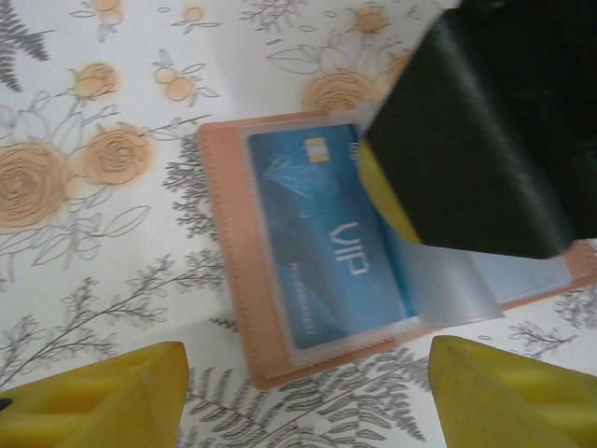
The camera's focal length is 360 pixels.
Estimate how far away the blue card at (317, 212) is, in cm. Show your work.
True size ≈ 8.7 cm
Opposite edges: (293, 129), (353, 334)
Size in pixels = √((353 − 293)² + (334 − 129)²) = 214 px
Distance = focal length × true size / size in pixels = 360 × 8.7 / 214 = 14.6 cm
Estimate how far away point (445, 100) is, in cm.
8.3
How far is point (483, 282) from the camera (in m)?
0.14
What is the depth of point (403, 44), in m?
0.19
